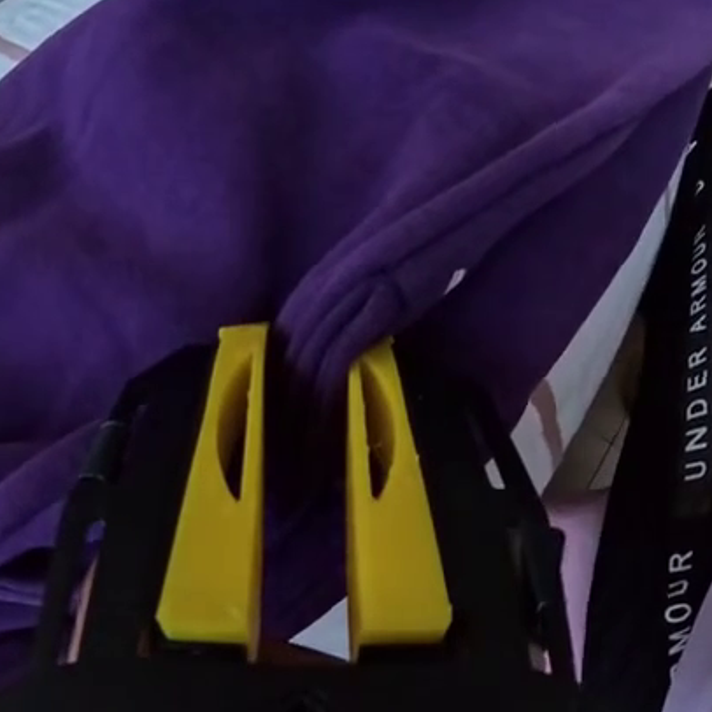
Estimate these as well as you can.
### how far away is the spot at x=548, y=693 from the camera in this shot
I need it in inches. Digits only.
2.1

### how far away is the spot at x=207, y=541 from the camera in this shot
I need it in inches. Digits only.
2.8

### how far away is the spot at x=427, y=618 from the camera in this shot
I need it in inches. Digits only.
2.6

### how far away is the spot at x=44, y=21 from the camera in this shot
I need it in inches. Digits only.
12.0

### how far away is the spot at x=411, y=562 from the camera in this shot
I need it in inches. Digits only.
2.9

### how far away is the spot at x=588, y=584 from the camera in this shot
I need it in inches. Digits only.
14.5

